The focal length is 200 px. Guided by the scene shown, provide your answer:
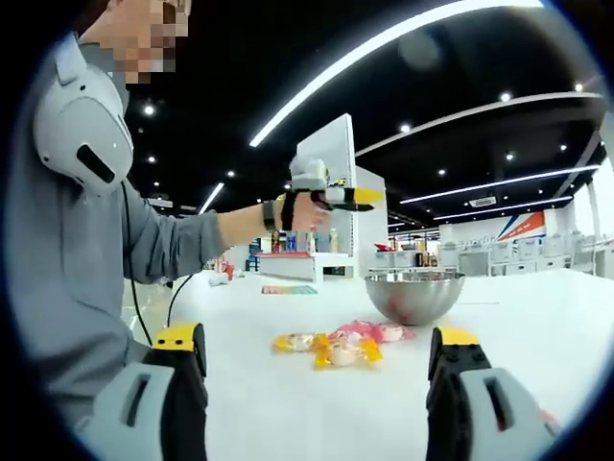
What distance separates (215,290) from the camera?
0.662 m

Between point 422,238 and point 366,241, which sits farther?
point 422,238

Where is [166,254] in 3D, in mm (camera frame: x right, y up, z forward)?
(-277, -41, 300)

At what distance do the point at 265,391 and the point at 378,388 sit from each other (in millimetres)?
105

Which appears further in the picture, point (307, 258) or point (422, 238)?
point (422, 238)

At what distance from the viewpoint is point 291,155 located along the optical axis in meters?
3.693

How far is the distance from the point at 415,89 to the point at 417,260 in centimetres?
233.1

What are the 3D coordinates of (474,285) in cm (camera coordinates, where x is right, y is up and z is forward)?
(62.2, -21.1, 59.2)

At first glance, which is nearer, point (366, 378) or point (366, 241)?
point (366, 378)

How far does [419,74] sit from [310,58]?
1.335 metres

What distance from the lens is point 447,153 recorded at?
10.384 ft

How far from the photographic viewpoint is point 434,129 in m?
2.635

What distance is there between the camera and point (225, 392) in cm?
12.5

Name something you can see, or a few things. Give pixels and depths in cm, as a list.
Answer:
- bowl [414, 295]: 25.9 cm
- white counter [289, 402]: 12.4 cm

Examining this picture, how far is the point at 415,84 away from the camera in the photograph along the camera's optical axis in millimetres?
1842

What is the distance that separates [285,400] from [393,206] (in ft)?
19.170

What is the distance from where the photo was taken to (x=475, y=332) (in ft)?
0.685

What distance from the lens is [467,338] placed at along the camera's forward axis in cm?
6.9
